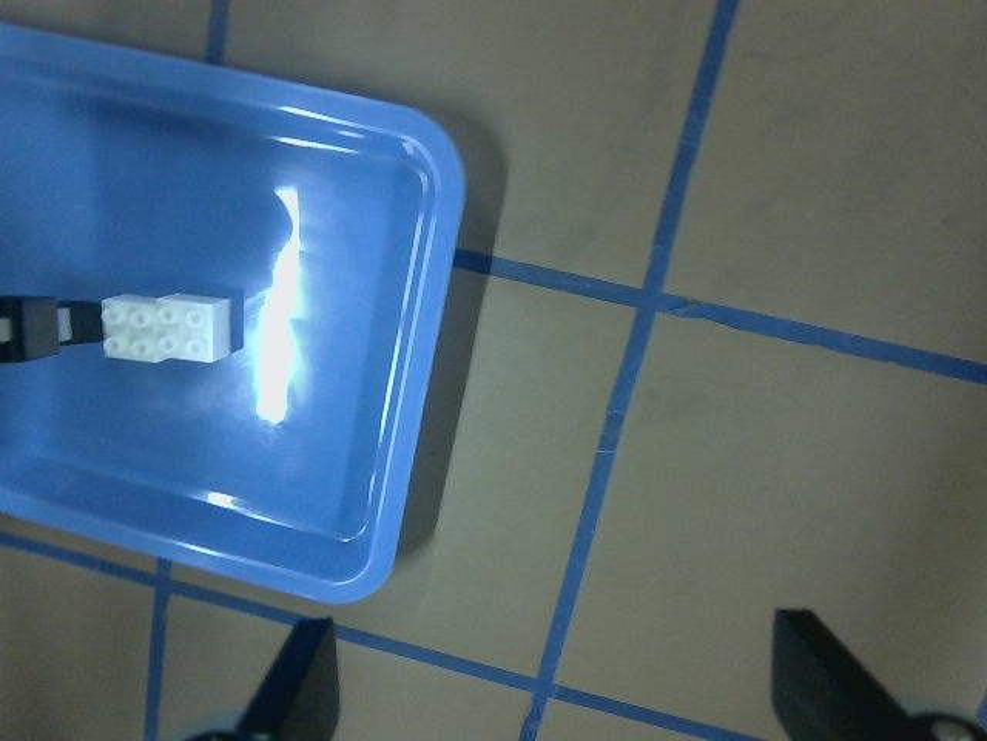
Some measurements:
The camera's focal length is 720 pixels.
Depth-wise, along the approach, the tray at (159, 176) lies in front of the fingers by 24.2 centimeters.
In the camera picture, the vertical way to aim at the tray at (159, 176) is up.
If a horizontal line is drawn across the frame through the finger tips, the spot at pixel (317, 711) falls below it.
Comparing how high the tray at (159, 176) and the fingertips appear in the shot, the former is higher.
